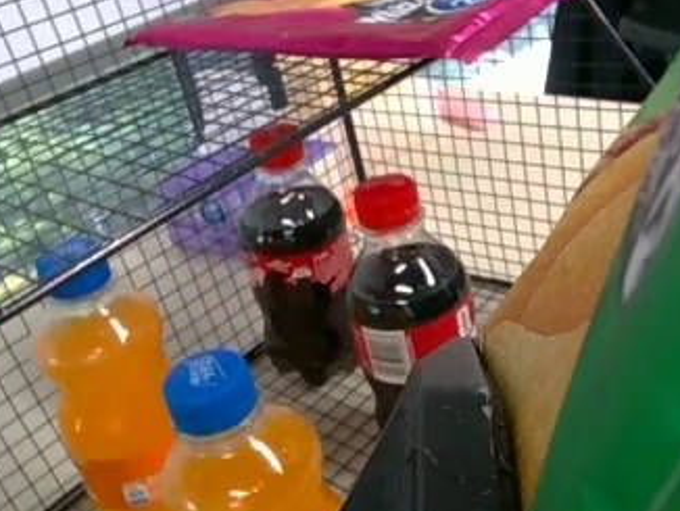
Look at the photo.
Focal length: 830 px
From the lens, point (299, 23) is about thirty-eight centimetres away.
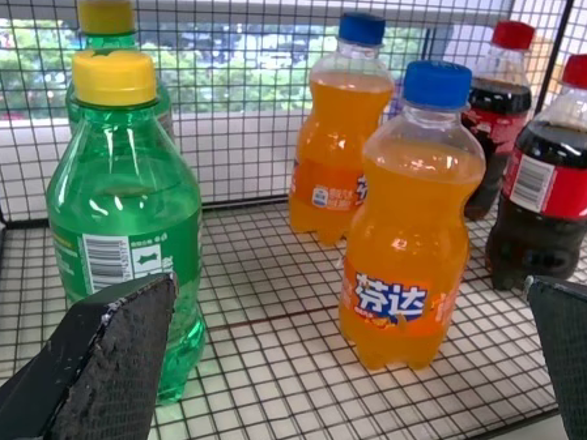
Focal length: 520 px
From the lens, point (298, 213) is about thirty-eight centimetres away.
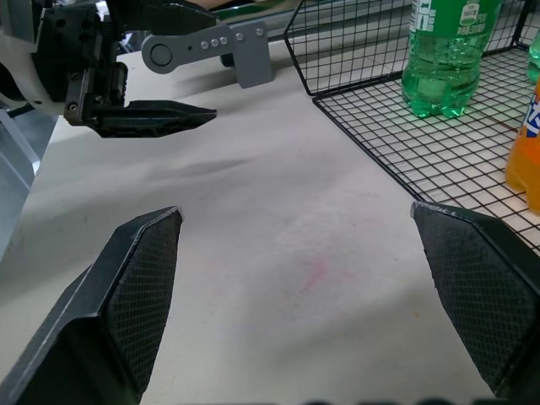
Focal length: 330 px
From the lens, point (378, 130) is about twenty-eight centimetres away.
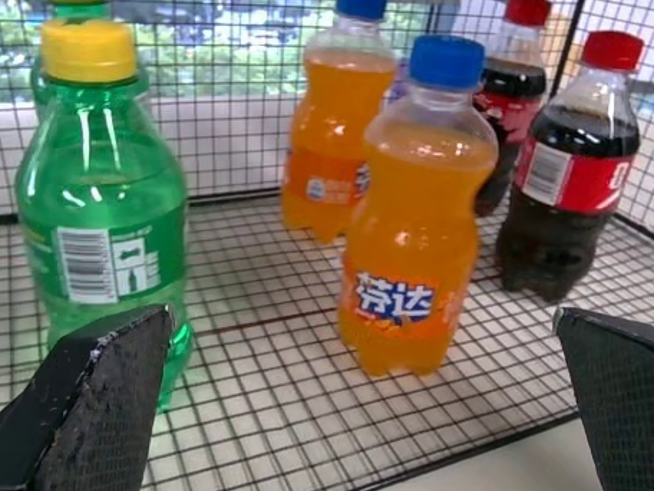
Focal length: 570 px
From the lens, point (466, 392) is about twenty-eight centimetres away.
